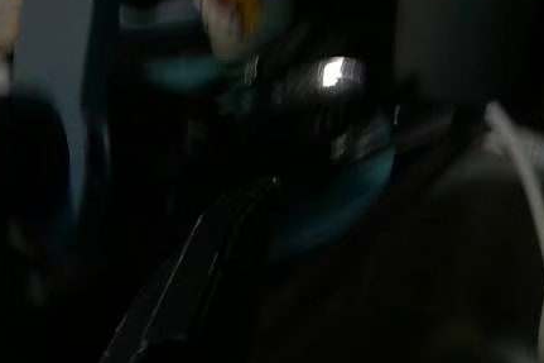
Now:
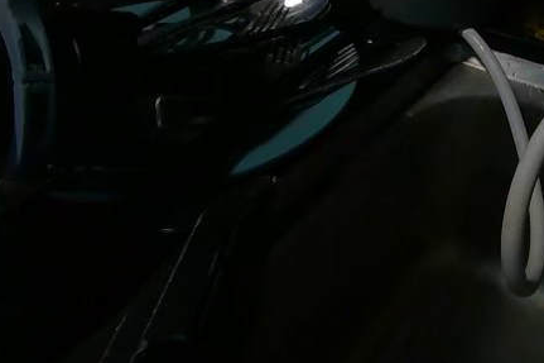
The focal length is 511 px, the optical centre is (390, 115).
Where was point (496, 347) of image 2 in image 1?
out of view
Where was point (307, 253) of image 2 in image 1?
[334, 331]
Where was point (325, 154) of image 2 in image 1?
[357, 228]
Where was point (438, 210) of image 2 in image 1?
[453, 286]
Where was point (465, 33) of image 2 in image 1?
[489, 106]
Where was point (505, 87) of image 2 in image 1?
[527, 167]
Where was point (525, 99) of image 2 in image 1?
out of view
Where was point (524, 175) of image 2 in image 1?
out of view
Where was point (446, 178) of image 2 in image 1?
[464, 255]
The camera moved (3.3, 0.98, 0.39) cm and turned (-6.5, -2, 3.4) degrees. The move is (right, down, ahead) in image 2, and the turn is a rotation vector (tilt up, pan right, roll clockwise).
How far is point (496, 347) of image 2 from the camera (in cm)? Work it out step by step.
Same point in image 1: out of view, so can't triangulate
Depth by eye ≈ 42.4 cm
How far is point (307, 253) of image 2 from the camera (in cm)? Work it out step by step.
Same point in image 1: (334, 331)
Lens distortion: small
With the camera's turn undone = (334, 331) rotated by (6.5, 2, -3.4) degrees = (365, 267)
Parallax in x = 365 − 307 = 58 px
Pixels from centre = 365 − 390 = -25 px
Depth = (focal length × move right − pixels from centre × move ahead) ÷ parallax = (511 × 3.3 − (-25) × 0.39) ÷ 58 = (1686.3 − (-9.75)) ÷ 58 = 1696.05 ÷ 58 = 29.2 cm
